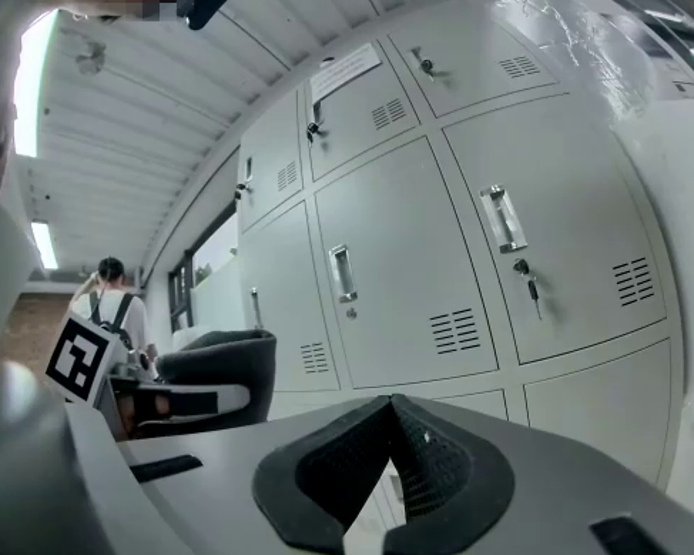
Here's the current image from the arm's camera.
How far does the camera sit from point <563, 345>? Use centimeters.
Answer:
19.6
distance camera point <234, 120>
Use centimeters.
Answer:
162.9
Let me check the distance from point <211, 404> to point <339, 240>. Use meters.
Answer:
0.334
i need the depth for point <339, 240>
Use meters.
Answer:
0.422
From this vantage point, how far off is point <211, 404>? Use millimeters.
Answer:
162
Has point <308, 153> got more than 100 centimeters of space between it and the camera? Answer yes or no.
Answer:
No.
